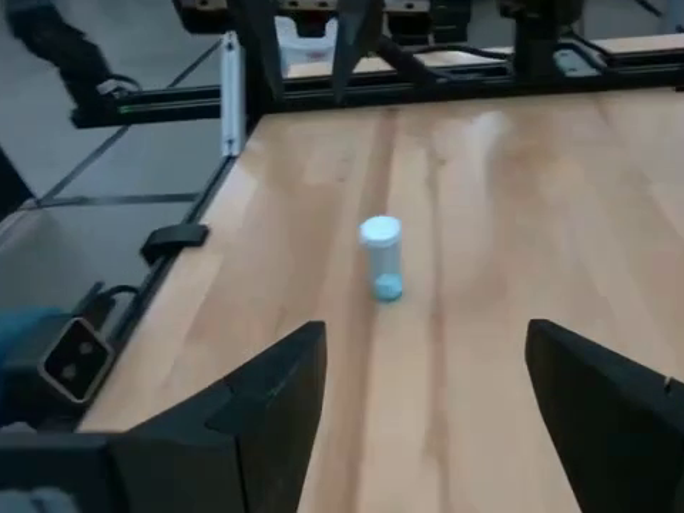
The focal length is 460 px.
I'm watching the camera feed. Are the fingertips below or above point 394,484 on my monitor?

above

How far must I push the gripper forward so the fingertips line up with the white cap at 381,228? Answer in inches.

7.9 in

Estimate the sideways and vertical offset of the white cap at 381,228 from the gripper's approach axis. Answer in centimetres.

1.1 cm to the left / 3.4 cm down

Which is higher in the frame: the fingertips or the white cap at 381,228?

the white cap at 381,228

